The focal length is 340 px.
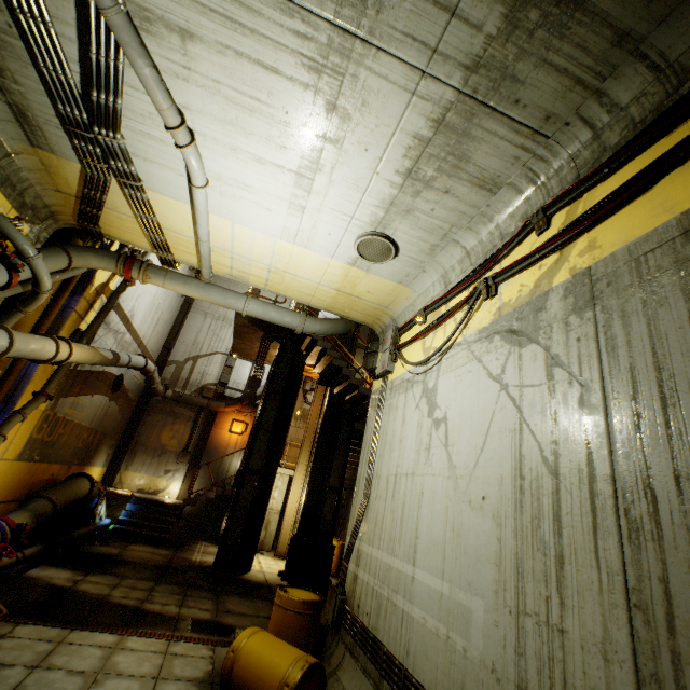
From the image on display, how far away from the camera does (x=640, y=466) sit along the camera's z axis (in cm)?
258

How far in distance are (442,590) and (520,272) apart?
413 centimetres

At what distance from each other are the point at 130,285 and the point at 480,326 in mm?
8144

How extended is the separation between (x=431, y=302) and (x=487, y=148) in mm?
2895

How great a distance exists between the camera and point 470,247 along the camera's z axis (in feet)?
19.5

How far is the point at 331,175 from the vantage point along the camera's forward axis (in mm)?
5340

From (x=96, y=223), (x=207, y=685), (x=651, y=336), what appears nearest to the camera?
(x=651, y=336)

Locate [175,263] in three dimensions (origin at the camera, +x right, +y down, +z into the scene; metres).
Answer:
(-4.10, -1.96, 8.33)

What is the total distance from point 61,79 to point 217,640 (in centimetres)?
917

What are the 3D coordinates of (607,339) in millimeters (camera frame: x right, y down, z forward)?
(2399, -54, 3152)

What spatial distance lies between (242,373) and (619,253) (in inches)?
744

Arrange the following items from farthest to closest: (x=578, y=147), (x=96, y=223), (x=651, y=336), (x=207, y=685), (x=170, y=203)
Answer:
(x=96, y=223), (x=170, y=203), (x=207, y=685), (x=578, y=147), (x=651, y=336)

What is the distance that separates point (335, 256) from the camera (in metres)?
7.09

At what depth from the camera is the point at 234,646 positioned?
4.73 m

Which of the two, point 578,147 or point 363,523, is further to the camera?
point 363,523

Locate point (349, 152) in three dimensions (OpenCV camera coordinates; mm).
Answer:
(69, -2752, 4934)

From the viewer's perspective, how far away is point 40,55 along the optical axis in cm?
447

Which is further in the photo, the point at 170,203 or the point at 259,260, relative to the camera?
the point at 259,260

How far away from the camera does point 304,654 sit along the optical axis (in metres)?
4.51

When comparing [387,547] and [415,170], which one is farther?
[387,547]

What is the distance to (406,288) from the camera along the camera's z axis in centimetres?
759

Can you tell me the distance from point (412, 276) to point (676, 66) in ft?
14.7

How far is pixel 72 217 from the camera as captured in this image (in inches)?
302
